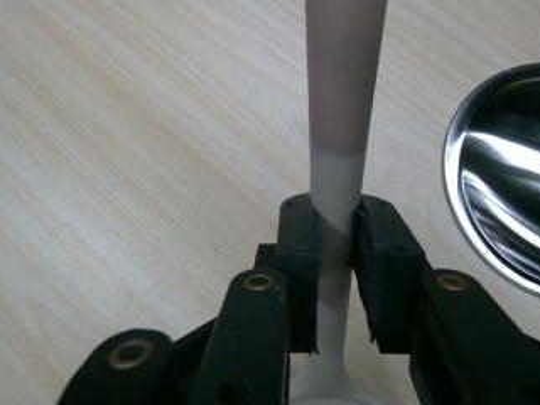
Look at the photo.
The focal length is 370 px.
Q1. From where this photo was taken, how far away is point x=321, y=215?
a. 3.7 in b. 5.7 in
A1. a

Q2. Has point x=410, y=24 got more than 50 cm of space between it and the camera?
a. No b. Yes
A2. a

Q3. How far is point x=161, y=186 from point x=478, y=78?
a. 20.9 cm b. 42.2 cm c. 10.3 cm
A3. a

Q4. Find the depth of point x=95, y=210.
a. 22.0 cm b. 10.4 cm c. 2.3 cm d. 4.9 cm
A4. a

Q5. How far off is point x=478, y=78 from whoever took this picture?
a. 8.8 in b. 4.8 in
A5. a

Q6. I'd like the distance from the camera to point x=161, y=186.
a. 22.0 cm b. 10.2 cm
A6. a

